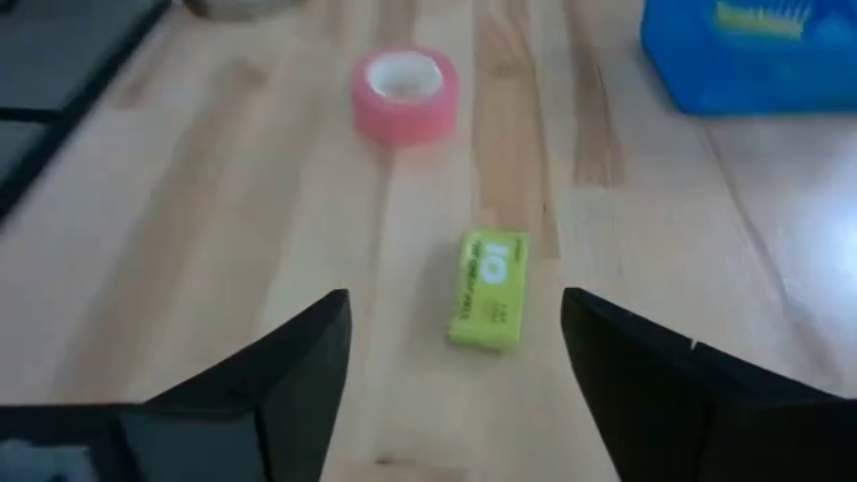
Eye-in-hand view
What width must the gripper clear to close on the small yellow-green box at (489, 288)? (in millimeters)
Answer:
27 mm
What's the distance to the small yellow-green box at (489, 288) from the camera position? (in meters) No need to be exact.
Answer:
0.19 m
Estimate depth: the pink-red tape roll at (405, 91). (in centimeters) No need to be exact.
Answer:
26 cm
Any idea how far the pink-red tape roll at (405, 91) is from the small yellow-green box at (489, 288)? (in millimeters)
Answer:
133 mm
